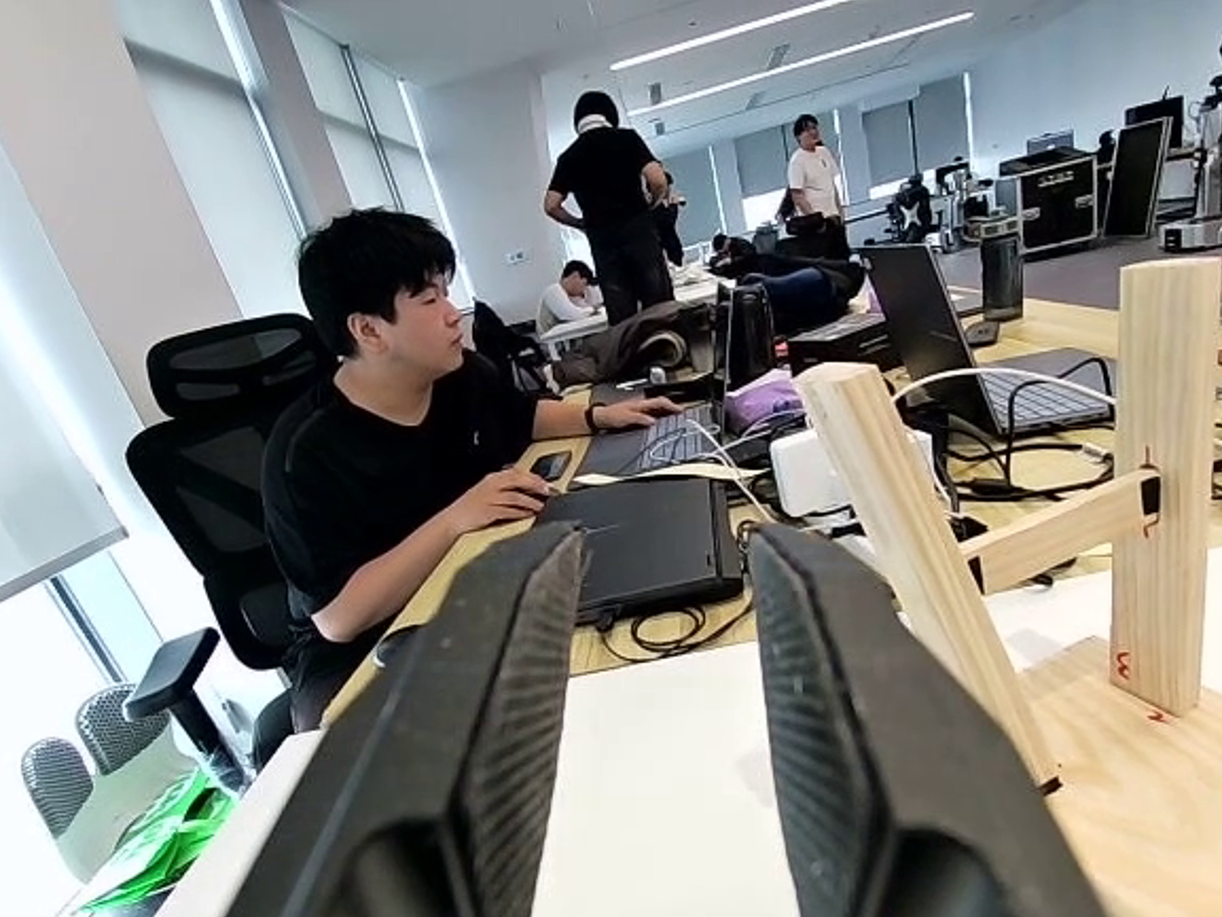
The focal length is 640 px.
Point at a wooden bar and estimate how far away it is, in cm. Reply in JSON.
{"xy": [1172, 295], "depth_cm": 26.4}
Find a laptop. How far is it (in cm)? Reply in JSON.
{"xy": [928, 335], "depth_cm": 83.7}
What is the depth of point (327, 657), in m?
1.008
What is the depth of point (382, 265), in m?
0.917
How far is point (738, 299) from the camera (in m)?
1.140
